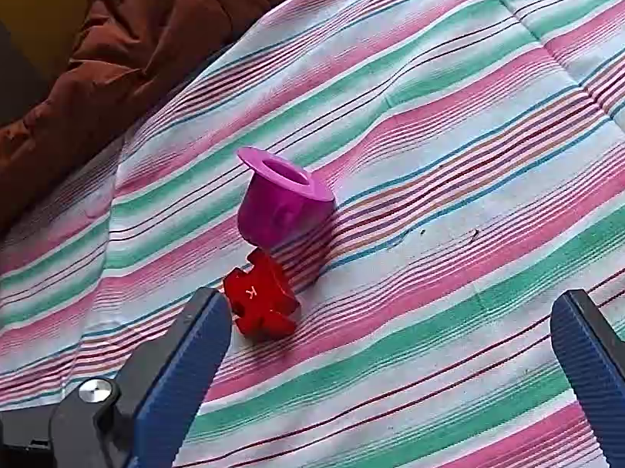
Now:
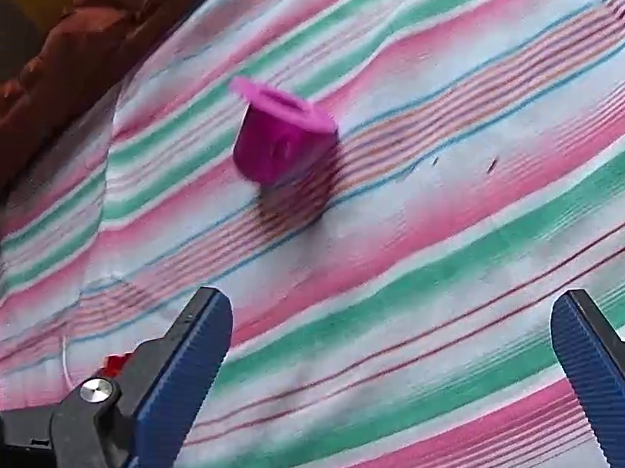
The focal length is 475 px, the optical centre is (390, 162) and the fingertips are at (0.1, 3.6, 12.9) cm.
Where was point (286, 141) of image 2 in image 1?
[287, 207]
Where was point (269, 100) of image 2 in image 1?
[270, 167]
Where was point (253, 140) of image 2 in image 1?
[257, 205]
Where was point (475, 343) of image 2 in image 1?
[454, 395]
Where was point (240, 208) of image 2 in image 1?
[240, 268]
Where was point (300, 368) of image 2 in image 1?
[293, 414]
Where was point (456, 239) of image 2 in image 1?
[440, 302]
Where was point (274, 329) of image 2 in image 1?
[271, 379]
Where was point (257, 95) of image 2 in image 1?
[259, 162]
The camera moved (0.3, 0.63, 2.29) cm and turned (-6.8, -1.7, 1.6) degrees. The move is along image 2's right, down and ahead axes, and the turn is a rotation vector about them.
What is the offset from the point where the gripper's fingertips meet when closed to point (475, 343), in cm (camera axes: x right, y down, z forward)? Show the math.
In image 1: (454, 395)
Lens distortion: too large to triangulate
Depth by eye ≈ 16.1 cm
Right of the camera ≈ 3.1 cm
Down from the camera ≈ 6.6 cm
From the fingertips = (right, down, depth) - fingertips = (3.1, 6.6, 16.1) - (0.1, 3.6, 12.9) = (3.0, 3.0, 3.2) cm
Between the fingers? no
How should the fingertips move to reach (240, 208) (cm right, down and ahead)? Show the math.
In image 1: (240, 268)
Lens distortion: too large to triangulate
Depth by eye ≈ 24.3 cm
Right of the camera ≈ -8.0 cm
Down from the camera ≈ 2.5 cm
From the fingertips = (right, down, depth) - fingertips = (-8.0, 2.5, 24.3) - (0.1, 3.6, 12.9) = (-8.1, -1.1, 11.4) cm
Between the fingers? no
